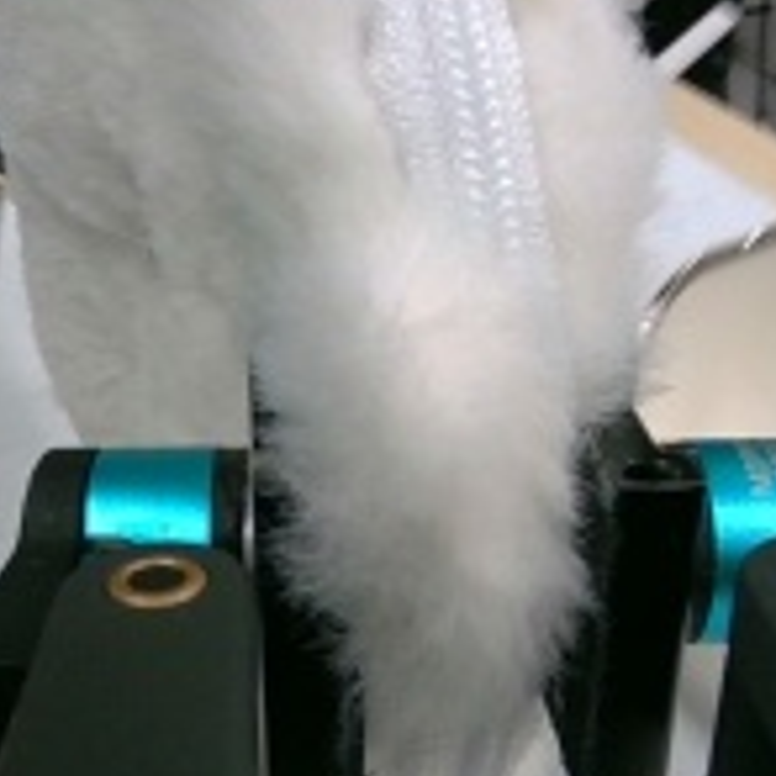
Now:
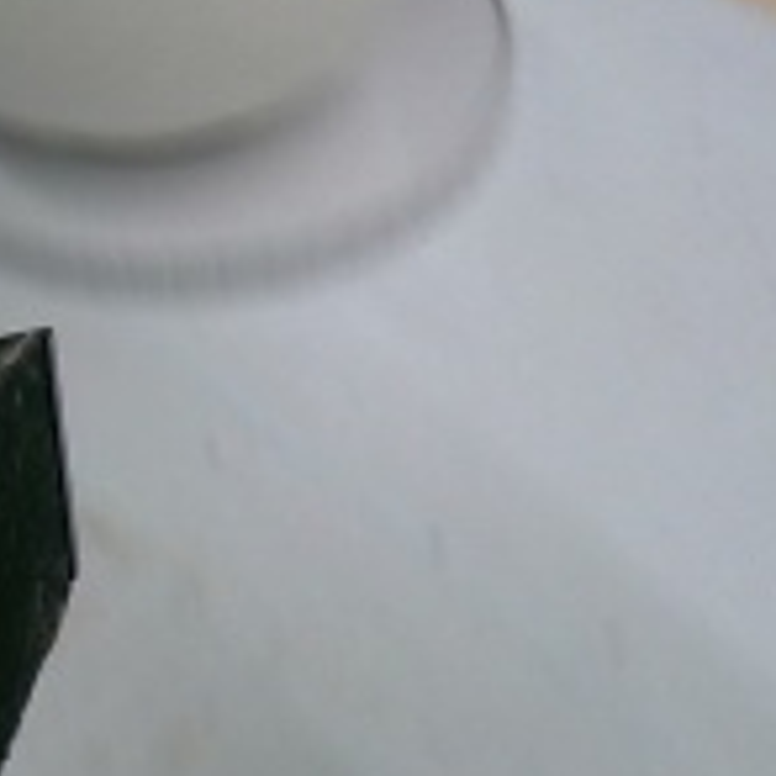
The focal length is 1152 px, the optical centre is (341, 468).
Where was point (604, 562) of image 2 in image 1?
out of view
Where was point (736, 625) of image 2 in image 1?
out of view
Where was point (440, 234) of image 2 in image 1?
out of view
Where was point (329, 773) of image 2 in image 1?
out of view
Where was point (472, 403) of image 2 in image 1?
out of view
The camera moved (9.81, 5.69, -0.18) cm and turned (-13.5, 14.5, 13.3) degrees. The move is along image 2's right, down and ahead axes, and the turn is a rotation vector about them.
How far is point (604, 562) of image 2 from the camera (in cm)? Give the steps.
Match in image 1: out of view, so can't triangulate
Estimated depth ~ 22.3 cm
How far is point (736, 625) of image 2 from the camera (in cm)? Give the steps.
Match in image 1: out of view, so can't triangulate
Estimated depth ~ 21.5 cm
